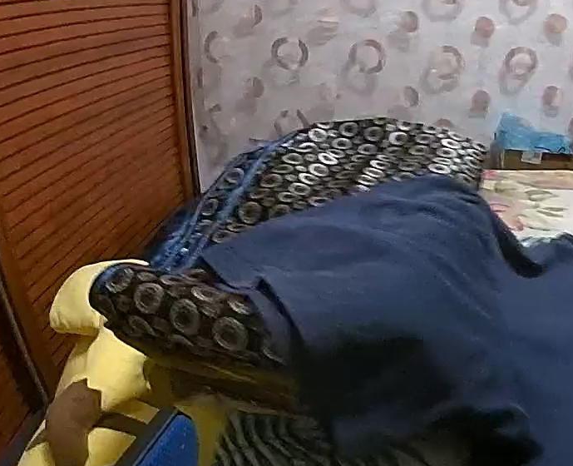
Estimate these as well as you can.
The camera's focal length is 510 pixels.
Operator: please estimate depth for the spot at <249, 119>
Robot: Looks like 220.5 centimeters.
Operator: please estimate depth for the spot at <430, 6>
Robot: Looks like 183.3 centimeters.
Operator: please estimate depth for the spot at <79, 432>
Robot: Looks like 37.6 centimeters.
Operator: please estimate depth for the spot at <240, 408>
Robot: Looks like 28.2 centimeters.
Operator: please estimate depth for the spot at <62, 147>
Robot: Looks like 80.4 centimeters.
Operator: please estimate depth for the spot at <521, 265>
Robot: Looks like 33.4 centimeters.
